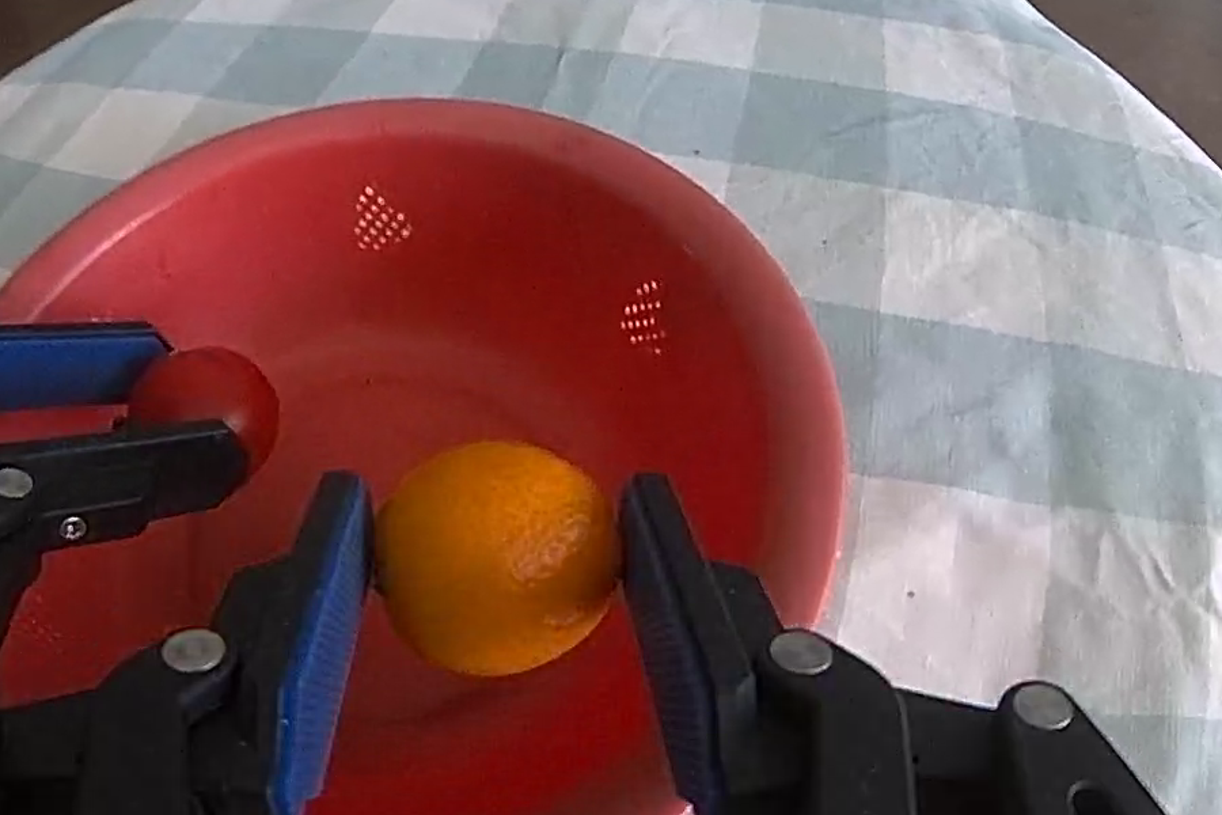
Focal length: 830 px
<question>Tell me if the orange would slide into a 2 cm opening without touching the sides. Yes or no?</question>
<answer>No.</answer>
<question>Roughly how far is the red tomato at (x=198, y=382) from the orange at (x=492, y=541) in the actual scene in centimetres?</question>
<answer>8.3</answer>
